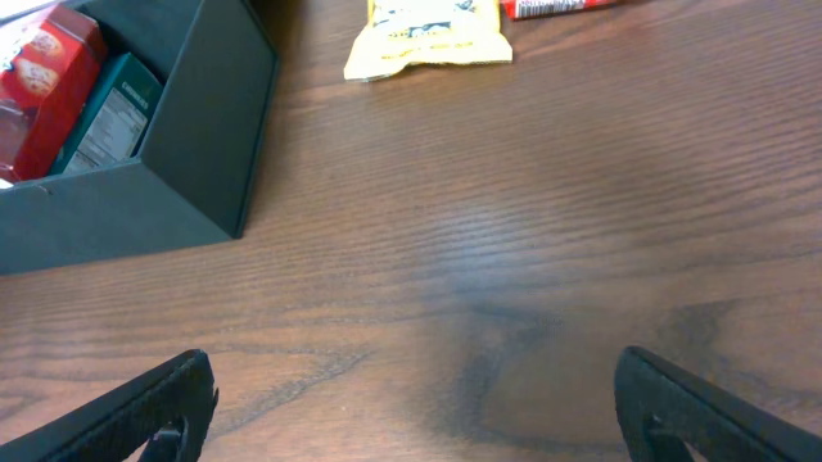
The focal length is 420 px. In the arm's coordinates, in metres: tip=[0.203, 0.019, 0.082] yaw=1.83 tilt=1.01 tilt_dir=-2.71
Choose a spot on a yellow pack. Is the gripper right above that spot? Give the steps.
Yellow pack: at (420, 31)
Where the gripper would land: (464, 431)
Error right in the picture ≈ -0.009 m
Error up in the picture ≈ 0.237 m
Picture right, in the arm's axes = (cos(yaw), sin(yaw)) = (cos(1.83), sin(1.83)) = (-0.256, 0.967)
Picture up, in the arm's axes = (-sin(yaw), cos(yaw)) = (-0.967, -0.256)
Move = error right × picture right + error up × picture up = -0.009 × (-0.256, 0.967) + 0.237 × (-0.967, -0.256) = (-0.227, -0.069) m
New position = tip + move = (0.203, 0.019) + (-0.227, -0.069) = (-0.024, -0.050) m
Length of the move = √((-0.227)² + (-0.069)²) = 0.237 m
Lined up (within 0.02 m)? 0.237 ≥ 0.02, so no
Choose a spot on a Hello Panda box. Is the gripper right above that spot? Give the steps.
Hello Panda box: at (53, 45)
Where the gripper would land: (464, 431)
Error right in the picture ≈ -0.251 m
Error up in the picture ≈ 0.230 m
Picture right, in the arm's axes = (cos(yaw), sin(yaw)) = (cos(1.83), sin(1.83)) = (-0.256, 0.967)
Picture up, in the arm's axes = (-sin(yaw), cos(yaw)) = (-0.967, -0.256)
Move = error right × picture right + error up × picture up = -0.251 × (-0.256, 0.967) + 0.230 × (-0.967, -0.256) = (-0.158, -0.302) m
New position = tip + move = (0.203, 0.019) + (-0.158, -0.302) = (0.045, -0.283) m
Length of the move = √((-0.158)² + (-0.302)²) = 0.341 m
Lined up (within 0.02 m)? 0.341 ≥ 0.02, so no
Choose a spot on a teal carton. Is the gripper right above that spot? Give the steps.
Teal carton: at (104, 139)
Where the gripper would land: (464, 431)
Error right in the picture ≈ -0.242 m
Error up in the picture ≈ 0.190 m
Picture right, in the arm's axes = (cos(yaw), sin(yaw)) = (cos(1.83), sin(1.83)) = (-0.256, 0.967)
Picture up, in the arm's axes = (-sin(yaw), cos(yaw)) = (-0.967, -0.256)
Move = error right × picture right + error up × picture up = -0.242 × (-0.256, 0.967) + 0.190 × (-0.967, -0.256) = (-0.122, -0.283) m
New position = tip + move = (0.203, 0.019) + (-0.122, -0.283) = (0.081, -0.264) m
Length of the move = √((-0.122)² + (-0.283)²) = 0.308 m
Lined up (within 0.02 m)? 0.308 ≥ 0.02, so no
